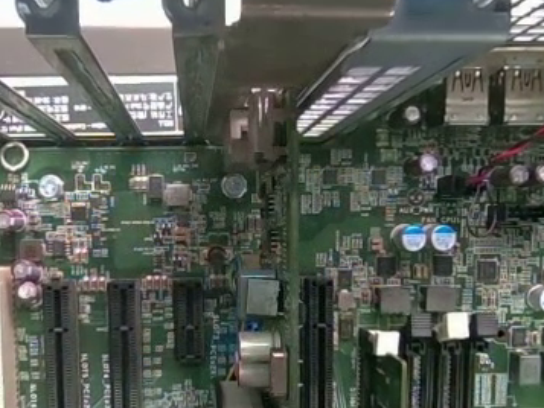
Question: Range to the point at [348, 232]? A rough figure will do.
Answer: 20 centimetres.

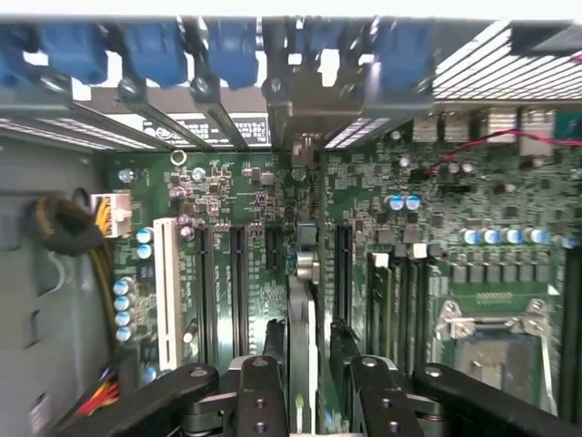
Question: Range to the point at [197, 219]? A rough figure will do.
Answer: 21 centimetres.

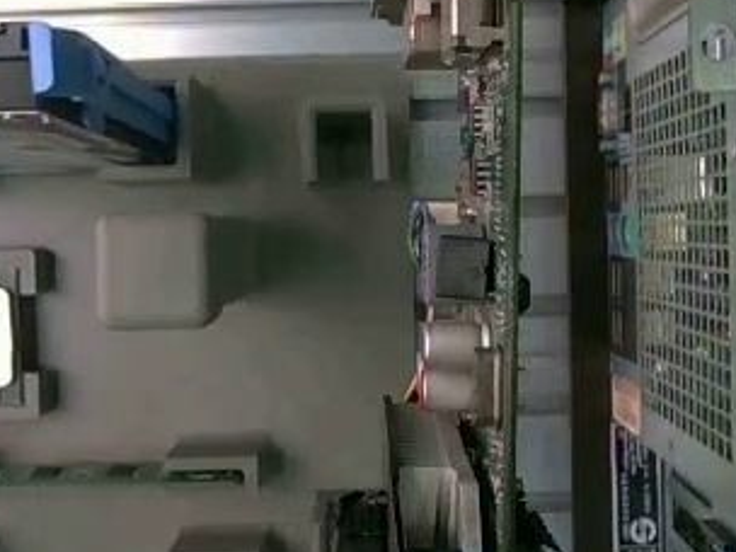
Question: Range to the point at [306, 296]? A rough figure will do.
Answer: 38 centimetres.

